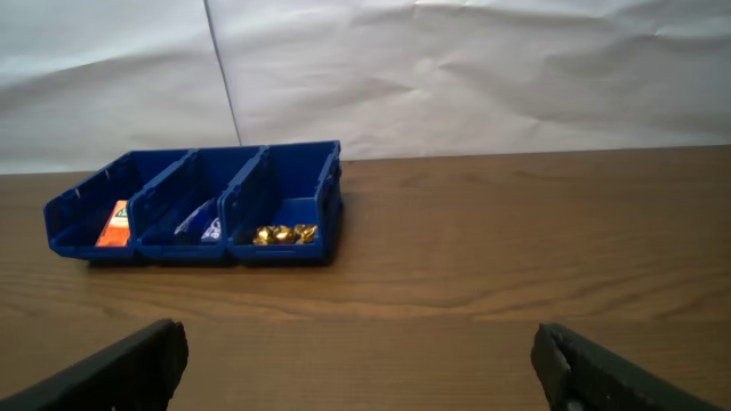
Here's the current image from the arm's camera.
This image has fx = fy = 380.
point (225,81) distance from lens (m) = 0.577
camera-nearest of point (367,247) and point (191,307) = point (191,307)
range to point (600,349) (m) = 0.079
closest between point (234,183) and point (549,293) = point (549,293)
